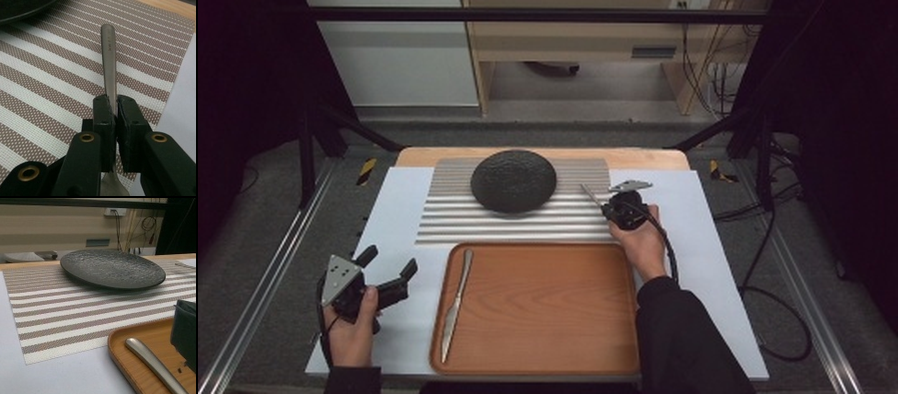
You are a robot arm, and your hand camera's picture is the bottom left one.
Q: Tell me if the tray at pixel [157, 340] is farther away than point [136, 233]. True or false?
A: false
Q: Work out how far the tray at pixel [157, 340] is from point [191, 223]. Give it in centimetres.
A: Best guess: 145.4 centimetres.
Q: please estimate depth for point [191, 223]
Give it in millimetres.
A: 1488 millimetres, roughly.
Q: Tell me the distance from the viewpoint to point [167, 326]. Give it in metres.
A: Roughly 0.285 metres from the viewpoint.
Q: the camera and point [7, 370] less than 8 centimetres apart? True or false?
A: false
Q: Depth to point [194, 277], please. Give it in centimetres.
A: Depth: 48.4 centimetres.
